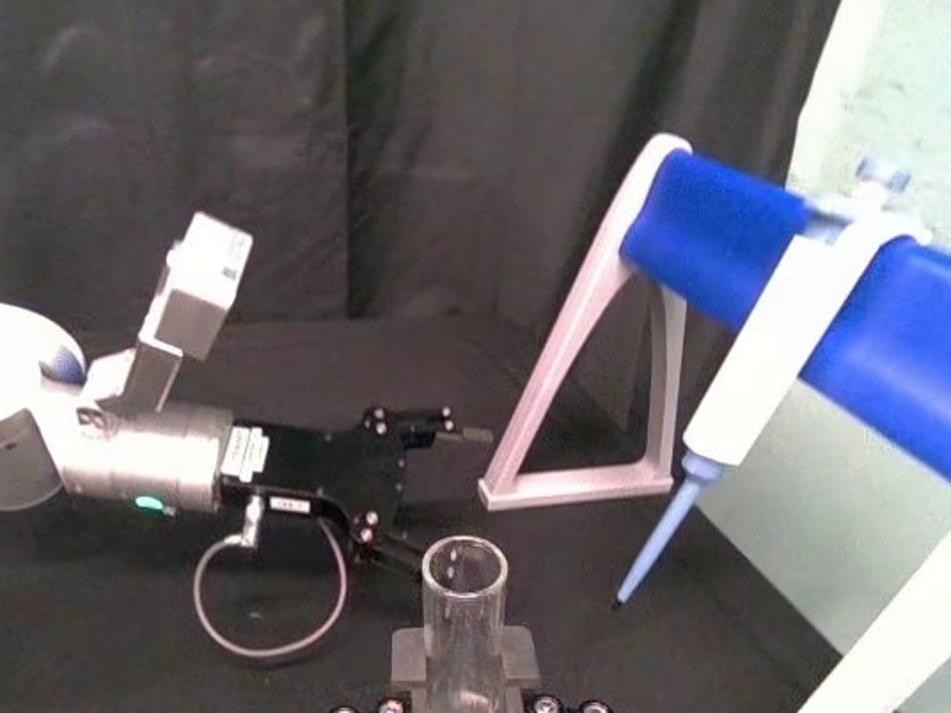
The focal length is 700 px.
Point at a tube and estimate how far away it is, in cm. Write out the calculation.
Position in the image: (463, 566)
Edges: (426, 665), (501, 663)
Size in pixels = sqrt((501 - 426)^2 + (665 - 663)^2) = 75 px
Physical size ≈ 1.5 cm
Distance from the camera = focal length * physical size / size in pixels = 700 * 1.5 / 75 = 14.0 cm
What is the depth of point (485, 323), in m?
0.83
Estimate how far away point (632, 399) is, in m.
0.92
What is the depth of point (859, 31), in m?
0.68
